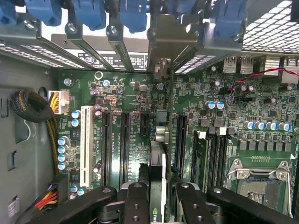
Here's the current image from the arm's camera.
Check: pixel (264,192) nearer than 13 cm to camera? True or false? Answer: false
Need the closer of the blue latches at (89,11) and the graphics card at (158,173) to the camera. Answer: the blue latches
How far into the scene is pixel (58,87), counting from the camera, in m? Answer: 0.199 m
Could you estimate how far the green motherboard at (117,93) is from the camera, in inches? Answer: 7.9 in
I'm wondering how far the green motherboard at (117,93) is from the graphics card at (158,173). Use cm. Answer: 10.4 cm
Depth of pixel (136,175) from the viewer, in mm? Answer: 208 mm
